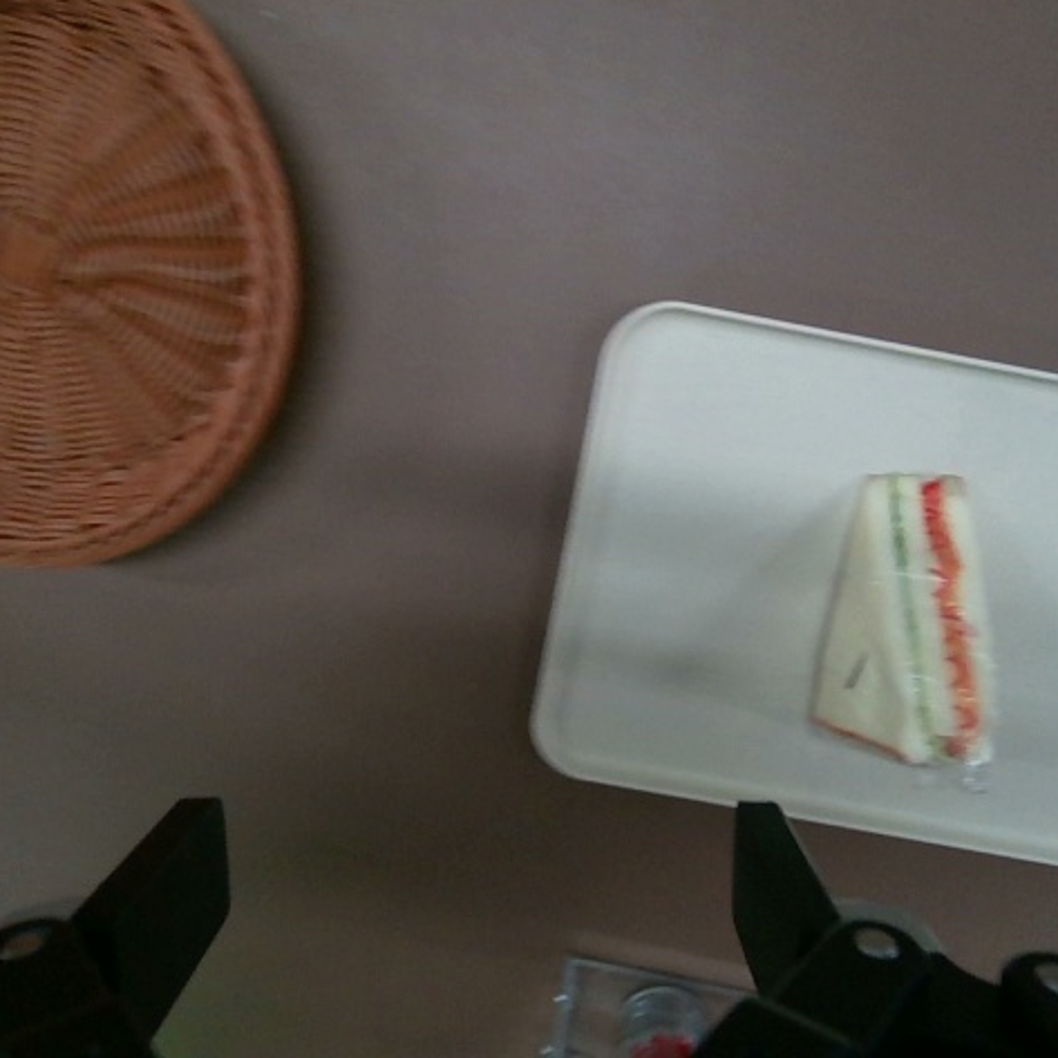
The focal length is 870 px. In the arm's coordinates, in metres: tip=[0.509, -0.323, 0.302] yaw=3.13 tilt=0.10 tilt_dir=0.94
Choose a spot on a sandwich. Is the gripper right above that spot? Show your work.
Sandwich: pixel (911, 622)
Going straight down, the gripper lands at: (559, 490)
Offset right in the picture ≈ 0.161 m
Offset up in the picture ≈ -0.044 m
Picture right, in the arm's axes = (cos(yaw), sin(yaw)) = (cos(3.13), sin(3.13)) = (-1.000, 0.012)
Picture up, in the arm's axes = (-sin(yaw), cos(yaw)) = (-0.012, -1.000)
Move = offset right · picture right + offset up · picture up = 0.161 · (-1.000, 0.012) + (-0.044) · (-0.012, -1.000) = (-0.160, 0.046) m
Target = tip + move = (0.509, -0.323) + (-0.160, 0.046) = (0.349, -0.277) m
Distance to move = √((-0.160)² + 0.046²) = 0.166 m
Lined up (within 0.02 m)? 0.166 ≥ 0.02, so no
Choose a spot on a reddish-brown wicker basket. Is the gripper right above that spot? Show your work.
Reddish-brown wicker basket: pixel (23, 253)
Going straight down, the gripper lands at: (559, 490)
Offset right in the picture ≈ -0.263 m
Offset up in the picture ≈ 0.122 m
Picture right, in the arm's axes = (cos(yaw), sin(yaw)) = (cos(3.13), sin(3.13)) = (-1.000, 0.012)
Picture up, in the arm's axes = (-sin(yaw), cos(yaw)) = (-0.012, -1.000)
Move = offset right · picture right + offset up · picture up = -0.263 · (-1.000, 0.012) + 0.122 · (-0.012, -1.000) = (0.262, -0.125) m
Target = tip + move = (0.509, -0.323) + (0.262, -0.125) = (0.771, -0.448) m
Distance to move = √(0.262² + (-0.125)²) = 0.290 m
Lined up (within 0.02 m)? 0.290 ≥ 0.02, so no
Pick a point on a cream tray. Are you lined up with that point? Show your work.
Cream tray: pixel (725, 544)
Going straight down, the gripper lands at: (559, 490)
Offset right in the picture ≈ 0.087 m
Offset up in the picture ≈ -0.028 m
Picture right, in the arm's axes = (cos(yaw), sin(yaw)) = (cos(3.13), sin(3.13)) = (-1.000, 0.012)
Picture up, in the arm's axes = (-sin(yaw), cos(yaw)) = (-0.012, -1.000)
Move = offset right · picture right + offset up · picture up = 0.087 · (-1.000, 0.012) + (-0.028) · (-0.012, -1.000) = (-0.087, 0.029) m
Target = tip + move = (0.509, -0.323) + (-0.087, 0.029) = (0.422, -0.294) m
Distance to move = √((-0.087)² + 0.029²) = 0.092 m
Lined up (within 0.02 m)? 0.092 ≥ 0.02, so no
